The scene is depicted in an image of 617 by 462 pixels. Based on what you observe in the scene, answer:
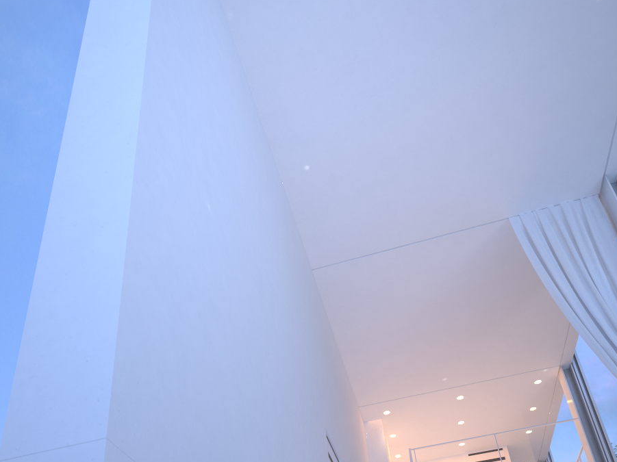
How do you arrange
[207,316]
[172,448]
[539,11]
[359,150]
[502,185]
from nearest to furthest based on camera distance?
1. [172,448]
2. [207,316]
3. [539,11]
4. [359,150]
5. [502,185]

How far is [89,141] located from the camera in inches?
54.3

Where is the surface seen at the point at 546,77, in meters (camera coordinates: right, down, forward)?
(1.13, -0.67, 3.21)

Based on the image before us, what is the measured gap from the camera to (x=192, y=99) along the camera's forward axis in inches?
74.8

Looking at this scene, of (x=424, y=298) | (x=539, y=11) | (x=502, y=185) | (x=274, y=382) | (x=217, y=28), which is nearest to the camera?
(x=274, y=382)

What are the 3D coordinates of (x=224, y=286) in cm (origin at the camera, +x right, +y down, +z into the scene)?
(-24, 15, 167)

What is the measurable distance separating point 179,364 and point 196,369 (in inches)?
3.7

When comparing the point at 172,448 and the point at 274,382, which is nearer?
the point at 172,448

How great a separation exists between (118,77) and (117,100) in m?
0.09

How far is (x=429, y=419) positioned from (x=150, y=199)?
14.9ft

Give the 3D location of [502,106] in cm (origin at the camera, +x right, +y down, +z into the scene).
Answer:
(96, -56, 328)

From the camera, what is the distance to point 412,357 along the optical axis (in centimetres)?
454

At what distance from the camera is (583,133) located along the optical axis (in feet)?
11.2

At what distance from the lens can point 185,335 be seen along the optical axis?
1235 millimetres

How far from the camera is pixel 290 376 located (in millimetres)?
2254

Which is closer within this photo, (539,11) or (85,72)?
(85,72)

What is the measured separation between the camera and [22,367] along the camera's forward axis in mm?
933

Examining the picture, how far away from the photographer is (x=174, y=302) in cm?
124

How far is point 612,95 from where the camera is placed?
330 centimetres

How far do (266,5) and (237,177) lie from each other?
96 cm

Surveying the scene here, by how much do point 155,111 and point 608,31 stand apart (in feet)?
7.87

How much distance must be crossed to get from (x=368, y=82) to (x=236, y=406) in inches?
81.6

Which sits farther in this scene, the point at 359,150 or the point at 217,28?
the point at 359,150
